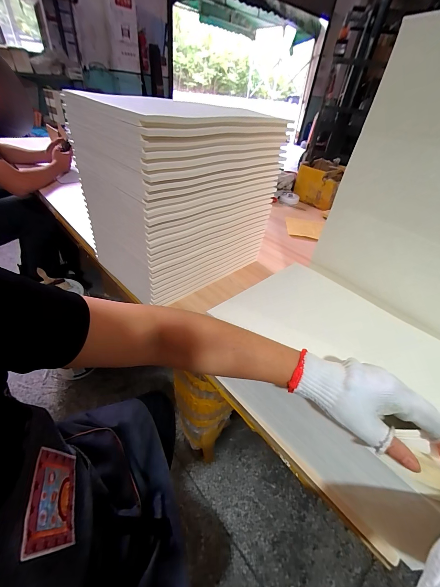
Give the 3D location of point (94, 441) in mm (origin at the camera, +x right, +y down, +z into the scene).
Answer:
(-256, 303, 519)

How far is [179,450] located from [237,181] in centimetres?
108.7

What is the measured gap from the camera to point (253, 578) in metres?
0.835

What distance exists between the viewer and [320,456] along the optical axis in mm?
344

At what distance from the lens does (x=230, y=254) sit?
0.666 meters

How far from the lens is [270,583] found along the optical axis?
83.0cm

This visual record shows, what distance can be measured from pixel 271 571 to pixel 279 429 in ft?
2.828

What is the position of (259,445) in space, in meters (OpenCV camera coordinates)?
(0.176, 0.681, 1.138)

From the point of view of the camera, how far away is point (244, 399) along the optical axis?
41.9cm

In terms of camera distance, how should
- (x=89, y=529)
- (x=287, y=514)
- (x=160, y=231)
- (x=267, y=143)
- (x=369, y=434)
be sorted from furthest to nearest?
(x=287, y=514) → (x=267, y=143) → (x=160, y=231) → (x=89, y=529) → (x=369, y=434)

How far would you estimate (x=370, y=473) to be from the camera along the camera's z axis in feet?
0.939

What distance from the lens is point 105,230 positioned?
58.8 cm

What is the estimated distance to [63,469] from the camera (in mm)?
277

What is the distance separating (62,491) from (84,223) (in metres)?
1.087

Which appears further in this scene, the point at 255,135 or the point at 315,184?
the point at 315,184

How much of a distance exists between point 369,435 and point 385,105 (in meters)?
0.462

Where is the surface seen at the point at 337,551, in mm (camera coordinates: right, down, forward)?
(416, 911, 897)

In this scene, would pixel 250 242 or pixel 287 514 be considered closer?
pixel 250 242

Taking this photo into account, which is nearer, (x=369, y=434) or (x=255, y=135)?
(x=369, y=434)

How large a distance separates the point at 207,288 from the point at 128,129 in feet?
1.251

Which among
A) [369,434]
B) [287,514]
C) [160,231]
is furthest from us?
[287,514]

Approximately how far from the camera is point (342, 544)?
35.98 inches

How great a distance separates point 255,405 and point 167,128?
0.434m
